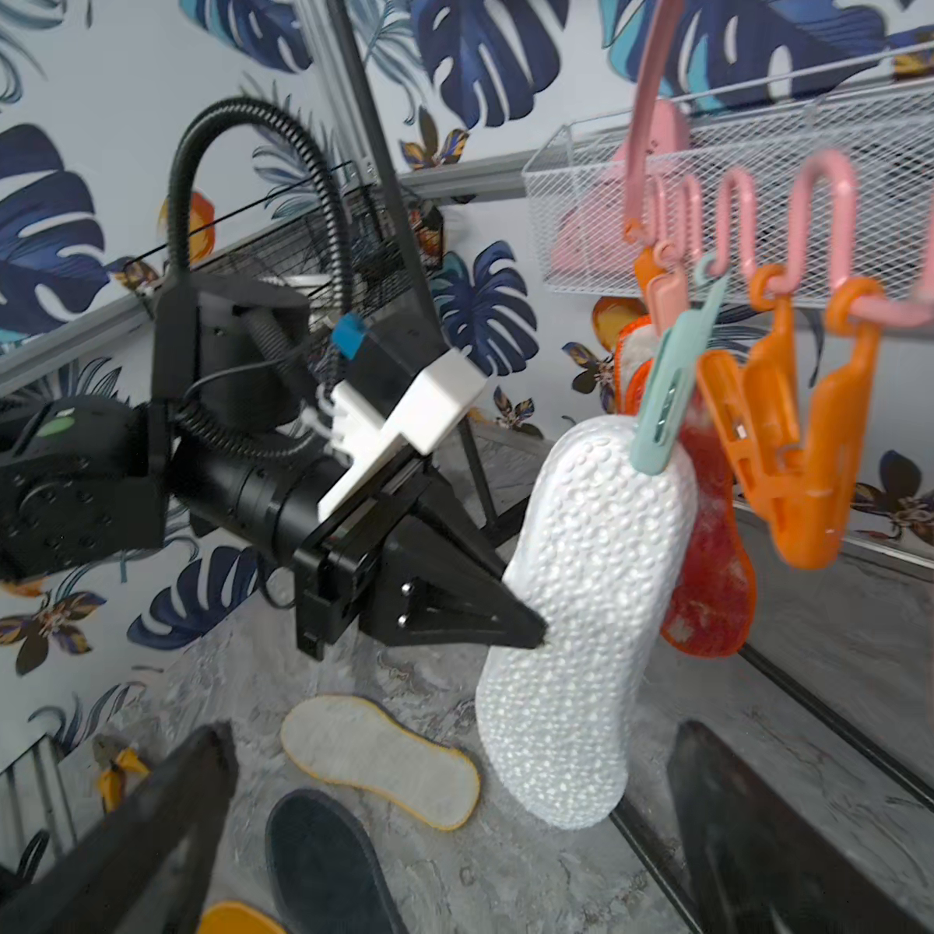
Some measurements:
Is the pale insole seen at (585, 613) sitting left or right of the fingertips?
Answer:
right
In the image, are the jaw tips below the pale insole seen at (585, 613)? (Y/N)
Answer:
Y.
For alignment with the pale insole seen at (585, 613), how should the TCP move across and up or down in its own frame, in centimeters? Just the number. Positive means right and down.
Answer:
(5.9, 7.9)
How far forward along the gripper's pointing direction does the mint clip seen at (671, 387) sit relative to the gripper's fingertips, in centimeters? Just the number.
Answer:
11.6
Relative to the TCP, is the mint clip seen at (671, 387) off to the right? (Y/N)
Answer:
Y.
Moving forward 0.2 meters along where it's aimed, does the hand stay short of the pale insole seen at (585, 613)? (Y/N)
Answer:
N.
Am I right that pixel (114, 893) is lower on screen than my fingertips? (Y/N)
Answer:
Y.
